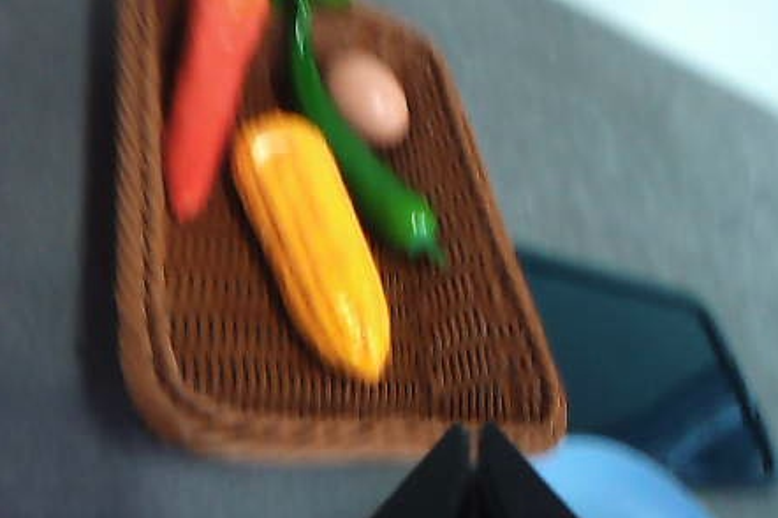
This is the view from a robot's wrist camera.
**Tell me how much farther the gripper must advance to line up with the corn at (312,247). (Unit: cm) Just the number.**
22.0

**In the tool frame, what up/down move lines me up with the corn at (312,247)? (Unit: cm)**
down by 4.8

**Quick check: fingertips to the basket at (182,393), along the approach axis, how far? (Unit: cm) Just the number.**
11.7

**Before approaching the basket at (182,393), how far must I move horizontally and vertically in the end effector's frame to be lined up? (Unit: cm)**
left by 9.4, down by 6.0

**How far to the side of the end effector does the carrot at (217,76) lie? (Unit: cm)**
left by 12.2

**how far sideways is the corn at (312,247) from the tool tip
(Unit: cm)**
left by 7.1

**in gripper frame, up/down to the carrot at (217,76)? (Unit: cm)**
up by 1.7

